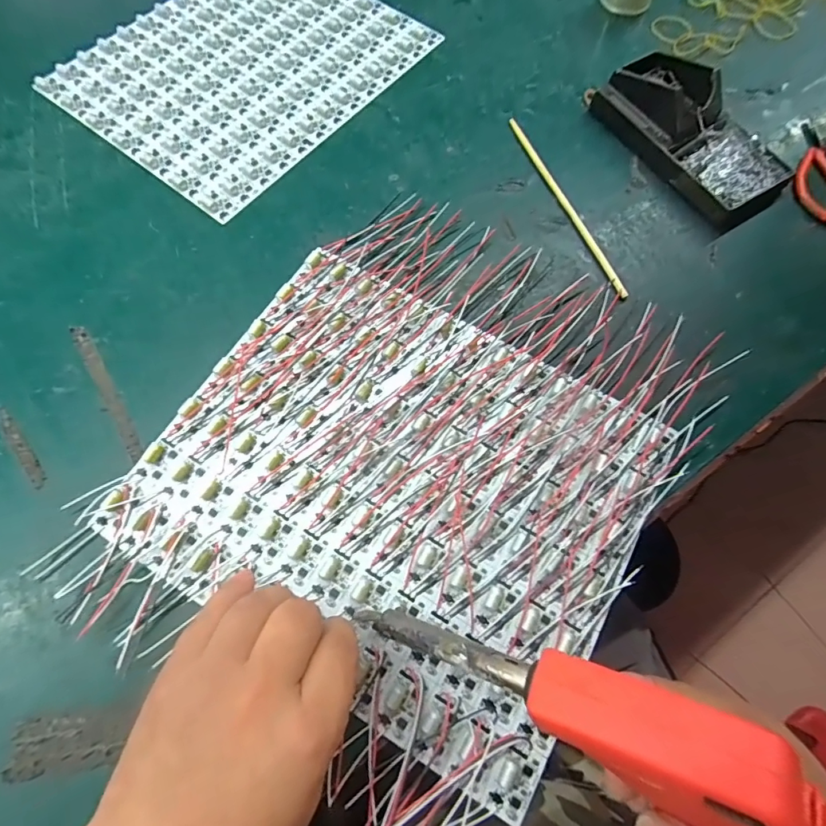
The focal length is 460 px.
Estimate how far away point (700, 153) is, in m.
0.353
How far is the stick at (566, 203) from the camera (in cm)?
36.6
